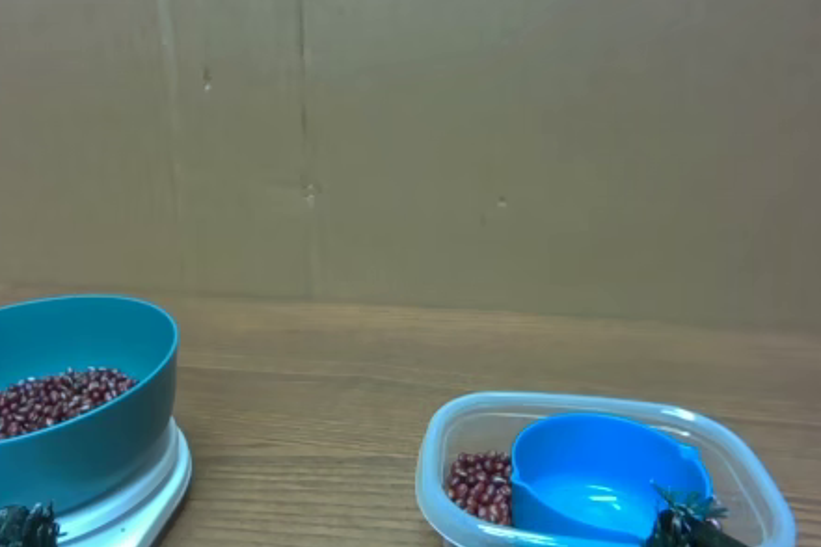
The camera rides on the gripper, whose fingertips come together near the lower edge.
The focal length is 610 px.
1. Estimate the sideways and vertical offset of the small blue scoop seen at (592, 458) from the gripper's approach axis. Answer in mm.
123 mm to the right, 126 mm down
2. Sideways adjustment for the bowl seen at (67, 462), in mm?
136 mm to the left
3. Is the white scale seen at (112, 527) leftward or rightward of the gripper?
Left
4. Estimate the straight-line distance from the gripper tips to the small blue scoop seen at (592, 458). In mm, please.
Approximately 255 mm
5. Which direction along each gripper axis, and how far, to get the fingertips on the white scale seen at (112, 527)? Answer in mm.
130 mm to the left, 164 mm down, 172 mm forward
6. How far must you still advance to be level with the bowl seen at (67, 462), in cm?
Approximately 16 cm
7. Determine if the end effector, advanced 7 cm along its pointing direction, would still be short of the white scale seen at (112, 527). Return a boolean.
True
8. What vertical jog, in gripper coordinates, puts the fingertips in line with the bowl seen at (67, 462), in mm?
109 mm down
